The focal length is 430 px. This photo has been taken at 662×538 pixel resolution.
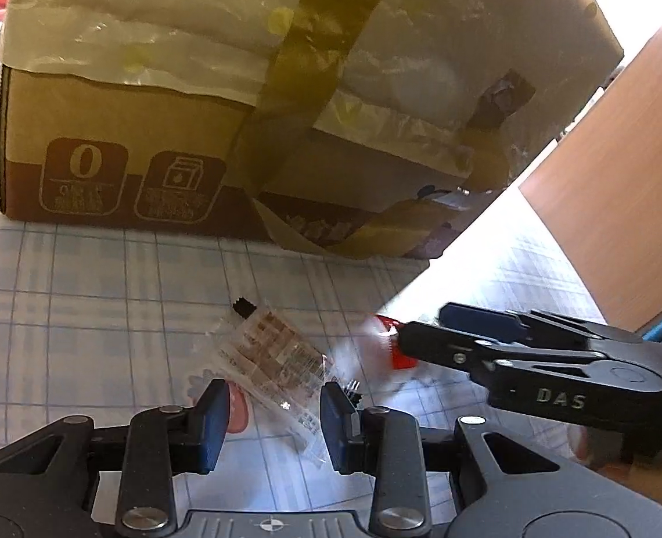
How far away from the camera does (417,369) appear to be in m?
0.24

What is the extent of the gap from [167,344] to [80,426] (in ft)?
0.31

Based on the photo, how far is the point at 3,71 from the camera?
0.350 ft

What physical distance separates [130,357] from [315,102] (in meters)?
0.13

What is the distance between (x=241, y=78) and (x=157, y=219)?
0.09 m

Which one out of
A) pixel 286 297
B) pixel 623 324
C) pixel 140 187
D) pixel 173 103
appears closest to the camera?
pixel 173 103

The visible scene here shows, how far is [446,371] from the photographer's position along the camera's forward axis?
258 mm

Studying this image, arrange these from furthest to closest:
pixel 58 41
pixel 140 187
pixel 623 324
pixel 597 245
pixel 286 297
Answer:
pixel 597 245 → pixel 623 324 → pixel 286 297 → pixel 140 187 → pixel 58 41

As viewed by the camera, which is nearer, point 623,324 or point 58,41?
point 58,41

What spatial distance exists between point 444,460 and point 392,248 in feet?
0.66

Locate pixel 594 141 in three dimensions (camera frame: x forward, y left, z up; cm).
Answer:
(55.6, -40.8, 19.5)

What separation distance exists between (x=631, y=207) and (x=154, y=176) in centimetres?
60.4

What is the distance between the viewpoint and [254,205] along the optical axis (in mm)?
209

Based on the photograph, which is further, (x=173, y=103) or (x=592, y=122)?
(x=592, y=122)

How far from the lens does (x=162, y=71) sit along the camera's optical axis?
5.23 inches

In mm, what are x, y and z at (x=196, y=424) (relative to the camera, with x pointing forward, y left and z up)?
(95, 31, -37)

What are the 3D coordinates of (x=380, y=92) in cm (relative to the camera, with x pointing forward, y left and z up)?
(17.4, -2.2, 7.5)

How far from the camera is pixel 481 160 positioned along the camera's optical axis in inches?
9.34

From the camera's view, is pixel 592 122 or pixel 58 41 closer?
pixel 58 41

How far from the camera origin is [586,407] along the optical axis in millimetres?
153

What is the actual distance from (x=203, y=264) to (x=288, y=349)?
0.196 ft

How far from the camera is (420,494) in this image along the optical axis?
67mm

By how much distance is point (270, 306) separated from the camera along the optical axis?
8.51 inches
